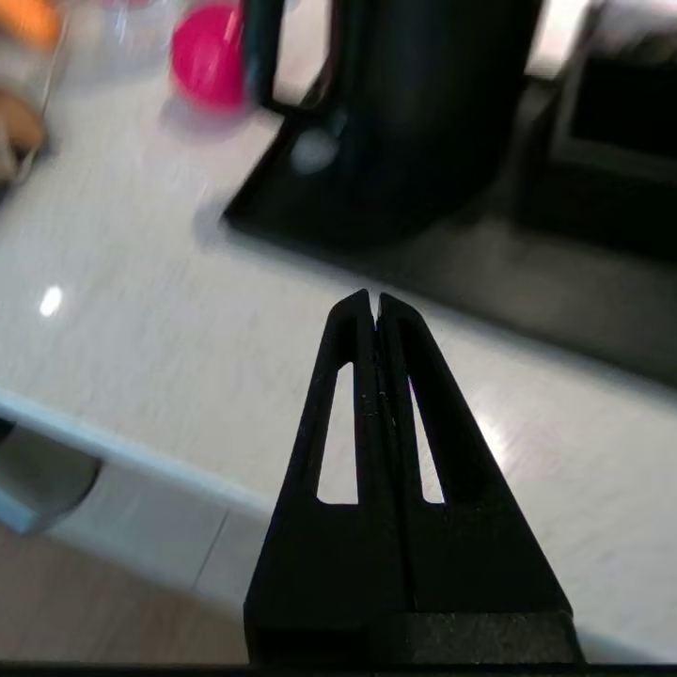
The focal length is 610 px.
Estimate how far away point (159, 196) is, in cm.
44.1
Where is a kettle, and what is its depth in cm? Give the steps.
Location: (410, 102)
Edges: (268, 109), (515, 109)
Size in the image = 515 - 268 = 247 px
Physical size ≈ 16.2 cm
Distance from the camera = focal length · physical size / size in the image = 610 · 16.2 / 247 = 40.0 cm
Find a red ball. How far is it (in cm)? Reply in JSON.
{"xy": [205, 45], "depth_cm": 42.8}
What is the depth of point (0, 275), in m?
0.41
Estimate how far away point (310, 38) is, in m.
0.53
